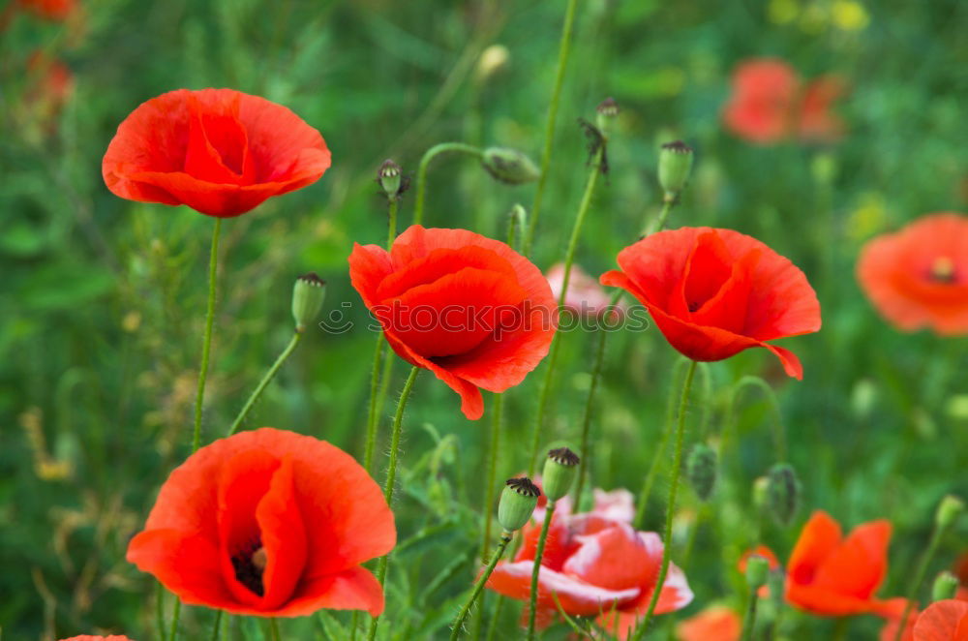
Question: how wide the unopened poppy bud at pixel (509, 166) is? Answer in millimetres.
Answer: around 11 mm

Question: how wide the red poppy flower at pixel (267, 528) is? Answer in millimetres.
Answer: around 63 mm

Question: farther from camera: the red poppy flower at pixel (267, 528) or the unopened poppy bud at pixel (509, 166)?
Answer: the unopened poppy bud

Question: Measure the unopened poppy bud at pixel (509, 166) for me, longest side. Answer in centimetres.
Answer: around 1.9 cm

